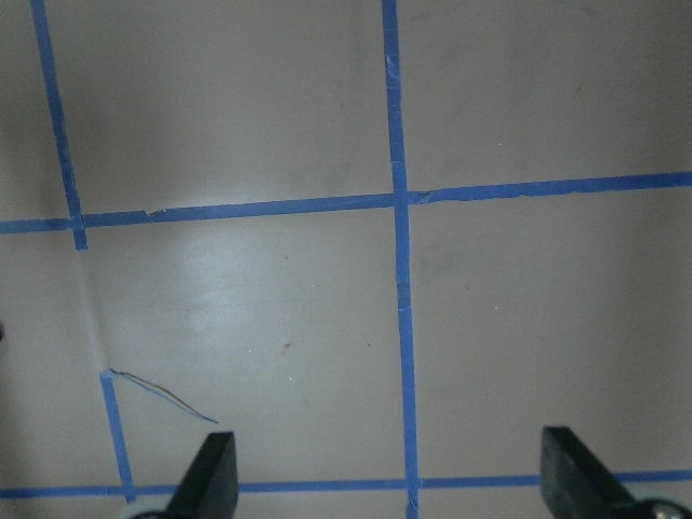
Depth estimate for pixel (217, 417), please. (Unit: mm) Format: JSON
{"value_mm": 419}
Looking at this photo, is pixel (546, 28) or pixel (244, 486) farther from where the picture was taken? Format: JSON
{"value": "pixel (244, 486)"}
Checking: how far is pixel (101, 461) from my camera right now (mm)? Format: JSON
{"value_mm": 435}
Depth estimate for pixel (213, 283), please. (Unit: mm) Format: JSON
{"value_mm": 391}
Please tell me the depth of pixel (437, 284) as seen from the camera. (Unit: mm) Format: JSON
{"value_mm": 381}
